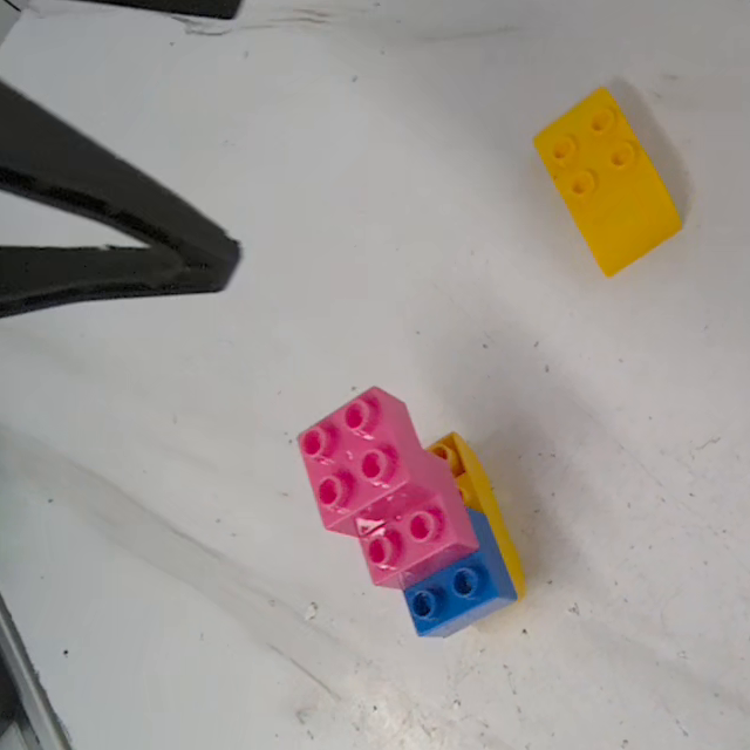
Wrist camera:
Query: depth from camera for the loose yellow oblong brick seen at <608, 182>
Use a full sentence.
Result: Seen from the camera, the loose yellow oblong brick seen at <608, 182> lies at a depth of 284 mm.
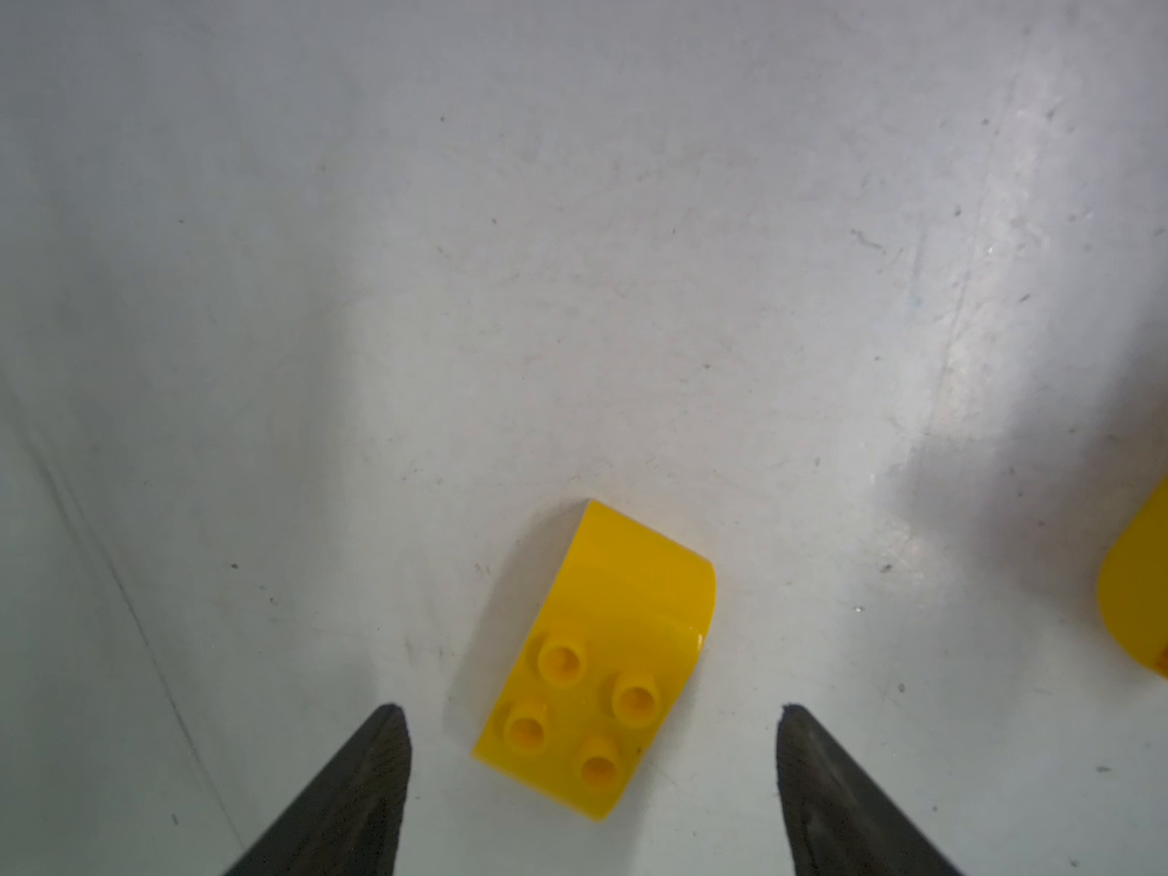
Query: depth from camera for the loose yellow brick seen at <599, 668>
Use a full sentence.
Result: Seen from the camera, the loose yellow brick seen at <599, 668> lies at a depth of 95 mm.
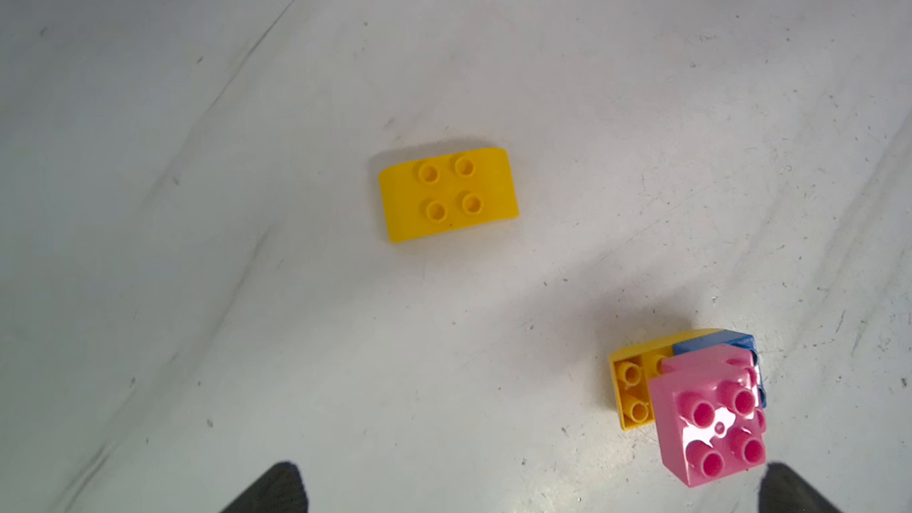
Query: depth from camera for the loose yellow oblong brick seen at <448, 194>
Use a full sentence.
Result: Seen from the camera, the loose yellow oblong brick seen at <448, 194> lies at a depth of 200 mm.
